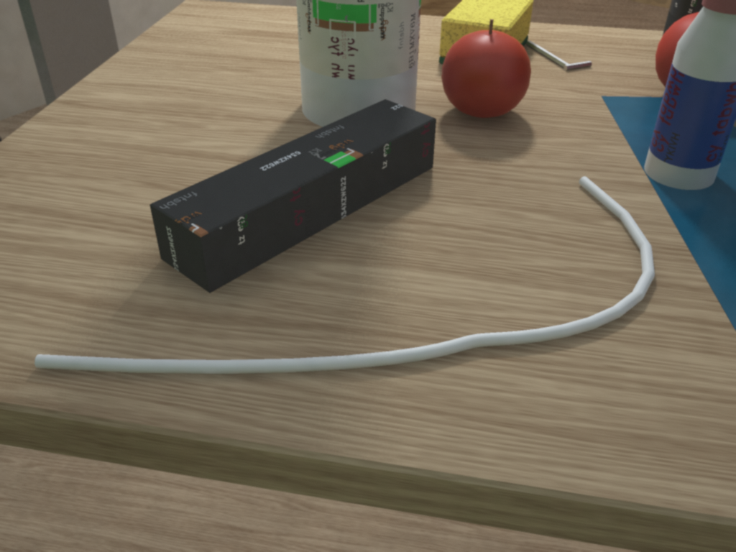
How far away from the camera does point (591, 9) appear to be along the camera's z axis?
11.741ft

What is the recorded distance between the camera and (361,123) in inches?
17.73

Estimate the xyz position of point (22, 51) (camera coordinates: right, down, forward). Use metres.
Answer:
(-1.202, -0.782, 2.505)

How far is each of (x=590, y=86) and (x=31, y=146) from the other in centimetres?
43.3

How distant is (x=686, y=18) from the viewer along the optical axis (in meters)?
0.547

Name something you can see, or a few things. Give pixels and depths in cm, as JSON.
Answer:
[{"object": "box", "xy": [290, 192], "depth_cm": 38.6}]

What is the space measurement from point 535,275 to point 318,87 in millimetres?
222

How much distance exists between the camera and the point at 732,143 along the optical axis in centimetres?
51.2

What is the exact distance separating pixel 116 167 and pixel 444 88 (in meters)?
0.240

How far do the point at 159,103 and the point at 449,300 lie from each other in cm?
31.6

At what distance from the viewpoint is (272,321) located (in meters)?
0.356

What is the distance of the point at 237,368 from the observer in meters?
0.323

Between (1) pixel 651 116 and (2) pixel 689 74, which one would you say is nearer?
(2) pixel 689 74

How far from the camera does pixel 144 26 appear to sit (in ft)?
9.371

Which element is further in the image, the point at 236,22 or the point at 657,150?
the point at 236,22

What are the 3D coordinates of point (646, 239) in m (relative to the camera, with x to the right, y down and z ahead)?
(0.157, -0.020, 0.405)

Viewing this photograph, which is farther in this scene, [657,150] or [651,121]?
[651,121]

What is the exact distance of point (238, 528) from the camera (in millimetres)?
1252
